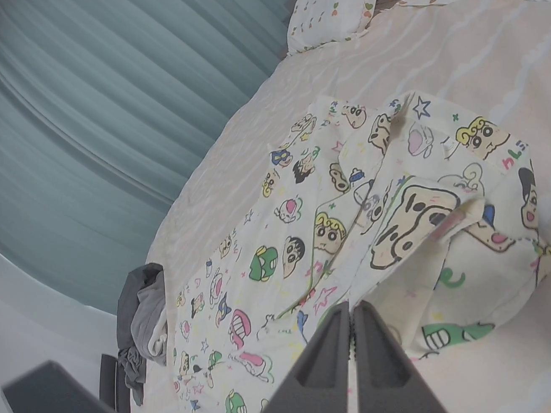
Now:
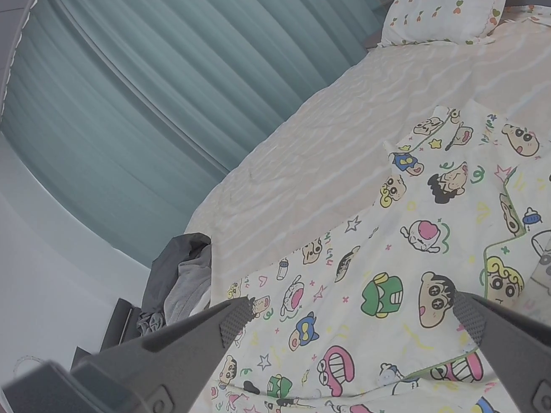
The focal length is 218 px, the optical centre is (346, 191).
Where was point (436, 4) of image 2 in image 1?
[321, 9]
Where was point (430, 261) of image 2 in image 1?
[290, 229]
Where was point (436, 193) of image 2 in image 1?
[297, 175]
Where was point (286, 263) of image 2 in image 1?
[210, 262]
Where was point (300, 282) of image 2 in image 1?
[219, 273]
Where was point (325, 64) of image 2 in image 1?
[246, 81]
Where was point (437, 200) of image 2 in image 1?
[297, 181]
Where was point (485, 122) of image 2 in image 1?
[328, 109]
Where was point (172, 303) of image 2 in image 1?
[136, 326]
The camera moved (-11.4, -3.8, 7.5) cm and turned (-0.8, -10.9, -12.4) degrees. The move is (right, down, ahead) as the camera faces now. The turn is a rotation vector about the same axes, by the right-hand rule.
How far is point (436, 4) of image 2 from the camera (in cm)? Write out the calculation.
In image 1: (321, 9)
Lens distortion: too large to triangulate
Depth by eye ~ 52.2 cm
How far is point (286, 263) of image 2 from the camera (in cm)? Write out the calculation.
In image 1: (210, 262)
Lens distortion: too large to triangulate
Depth by eye ~ 34.5 cm
